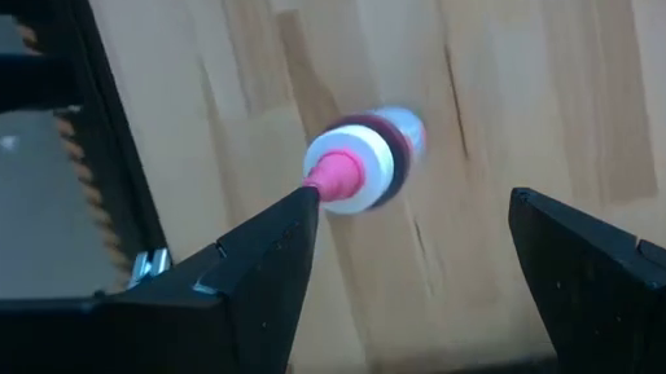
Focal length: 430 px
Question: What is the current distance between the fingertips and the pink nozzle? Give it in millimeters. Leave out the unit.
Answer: 26

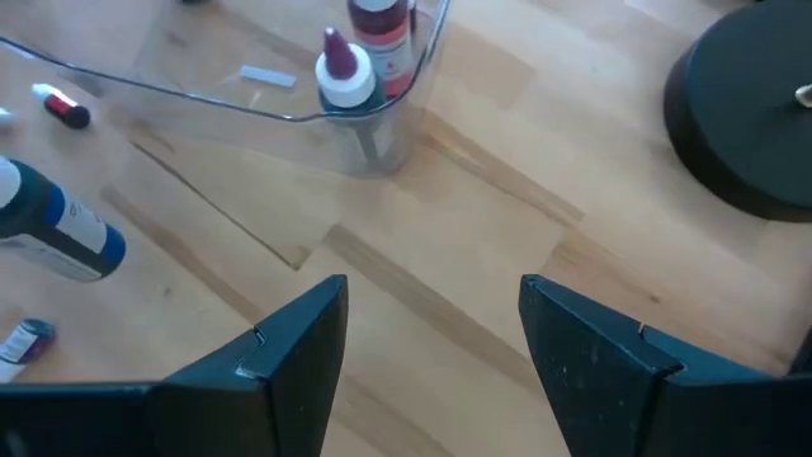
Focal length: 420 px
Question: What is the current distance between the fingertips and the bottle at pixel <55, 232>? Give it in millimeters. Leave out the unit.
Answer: 199

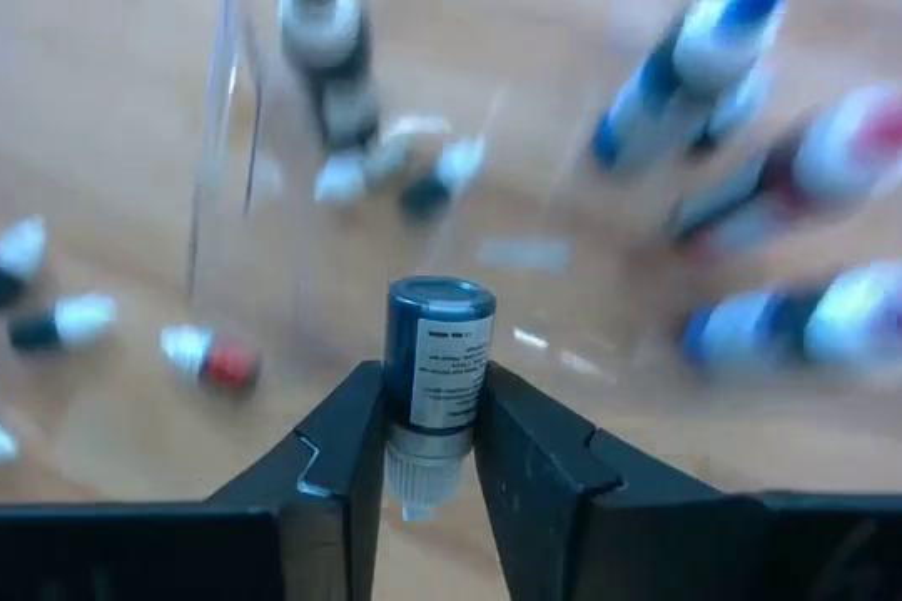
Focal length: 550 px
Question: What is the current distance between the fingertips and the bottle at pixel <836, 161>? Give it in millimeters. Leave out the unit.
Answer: 164

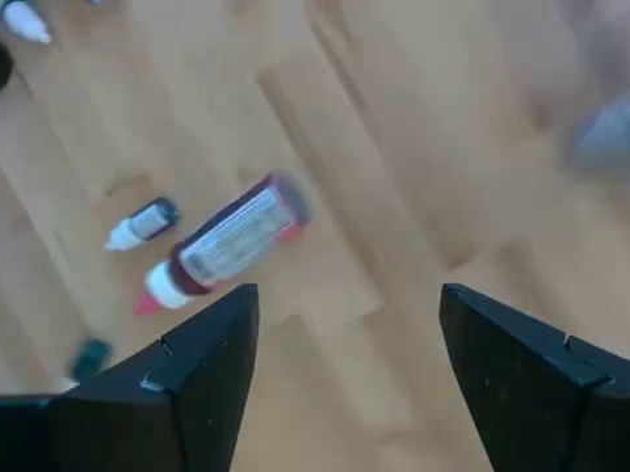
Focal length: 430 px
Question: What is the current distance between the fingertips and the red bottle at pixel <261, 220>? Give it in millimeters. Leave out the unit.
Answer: 124

